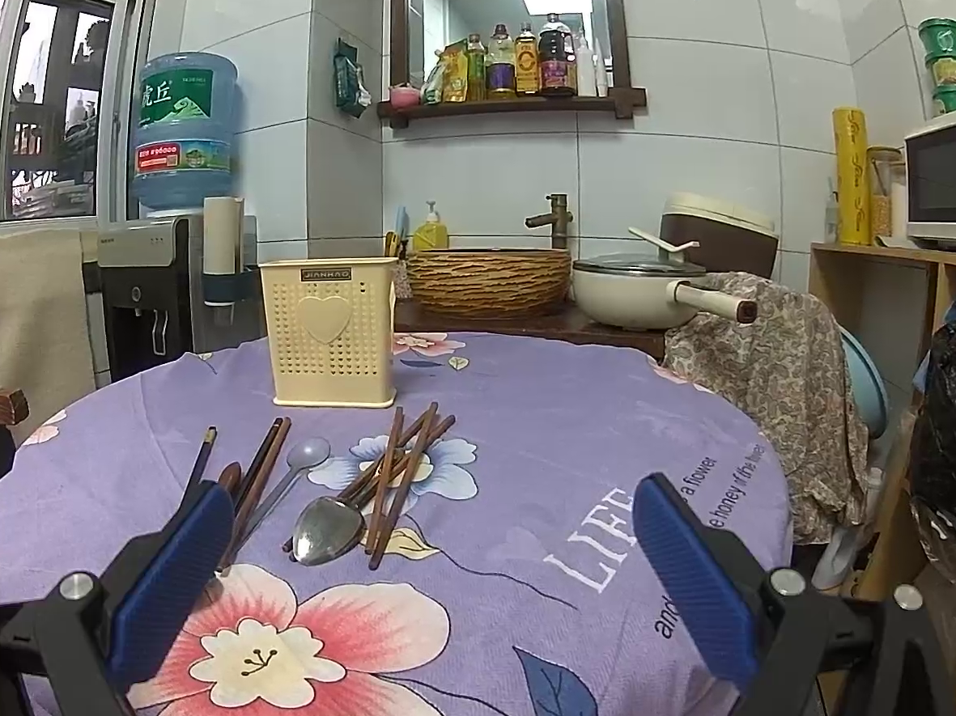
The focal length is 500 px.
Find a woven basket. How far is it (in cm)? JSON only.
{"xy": [478, 283], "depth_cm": 99.7}
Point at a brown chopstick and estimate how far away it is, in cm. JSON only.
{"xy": [428, 418], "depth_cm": 46.2}
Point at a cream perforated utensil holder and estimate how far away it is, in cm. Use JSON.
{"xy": [329, 312], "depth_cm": 50.1}
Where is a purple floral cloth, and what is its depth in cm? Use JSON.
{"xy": [514, 681], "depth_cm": 16.6}
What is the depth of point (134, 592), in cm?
6.6
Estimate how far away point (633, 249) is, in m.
1.274
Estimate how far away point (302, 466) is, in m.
0.372
